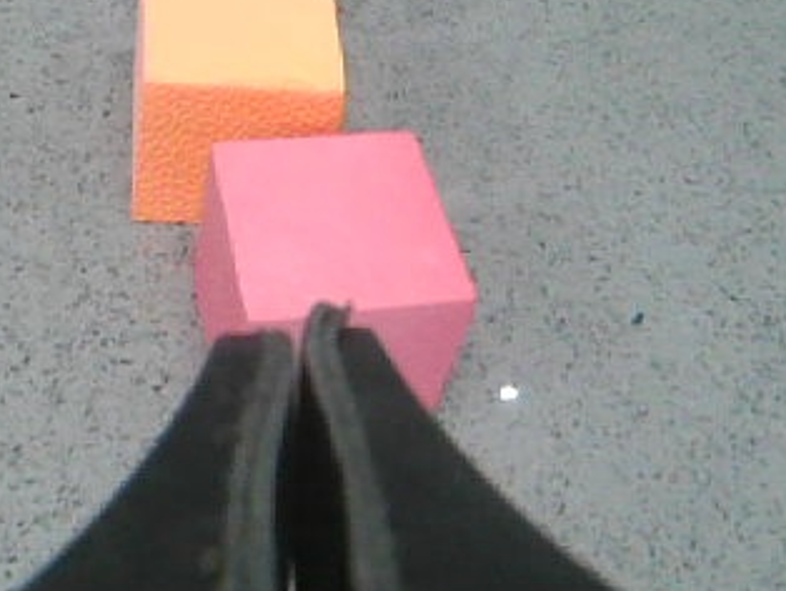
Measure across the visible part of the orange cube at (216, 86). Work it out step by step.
True span ≈ 5.9 cm
Edges: (135, 84), (345, 91)
Span in the image = √((345 - 135)² + (91 - 84)²) = 210 px
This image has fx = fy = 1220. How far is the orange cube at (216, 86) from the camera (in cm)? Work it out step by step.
Depth = focal length × true span / span in the image = 1220 × 5.9 / 210 = 34.3 cm
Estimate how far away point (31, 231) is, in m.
0.37
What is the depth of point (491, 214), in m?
0.40
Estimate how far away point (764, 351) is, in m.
0.38
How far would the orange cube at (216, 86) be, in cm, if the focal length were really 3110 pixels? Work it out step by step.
Depth = focal length × true span / span in the image = 3110 × 5.9 / 210 = 87.4 cm
